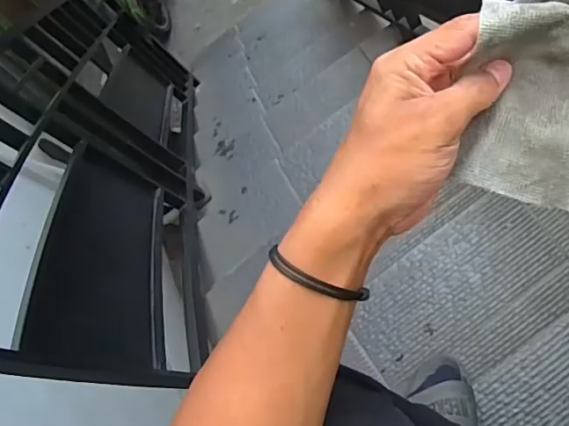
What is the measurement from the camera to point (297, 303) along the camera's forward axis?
0.915ft

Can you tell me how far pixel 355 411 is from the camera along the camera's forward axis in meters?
0.346

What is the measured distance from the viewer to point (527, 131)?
267 millimetres

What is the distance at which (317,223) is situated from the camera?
0.899 feet

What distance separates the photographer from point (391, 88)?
0.856ft

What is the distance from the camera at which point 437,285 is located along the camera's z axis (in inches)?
37.08

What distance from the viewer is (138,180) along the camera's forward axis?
141.1 centimetres

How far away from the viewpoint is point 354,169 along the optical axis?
0.264 metres

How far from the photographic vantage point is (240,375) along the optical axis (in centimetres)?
28.3
